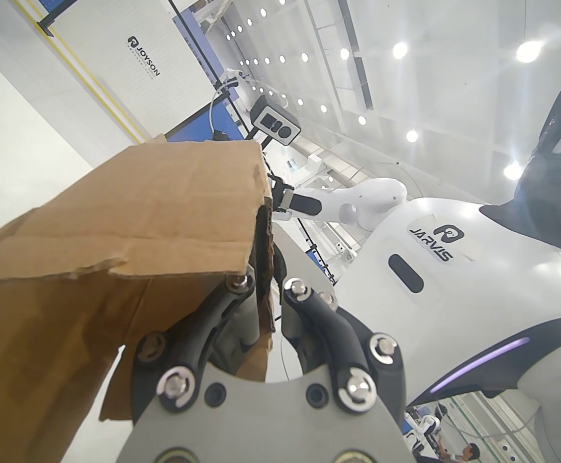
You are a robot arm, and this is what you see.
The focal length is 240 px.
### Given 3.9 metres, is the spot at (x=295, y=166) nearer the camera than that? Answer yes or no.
no

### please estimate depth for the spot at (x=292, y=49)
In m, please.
Looks like 5.80 metres.

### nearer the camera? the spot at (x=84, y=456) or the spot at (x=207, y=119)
The spot at (x=84, y=456) is in front.

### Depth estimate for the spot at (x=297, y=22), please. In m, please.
Looks like 5.08 metres.

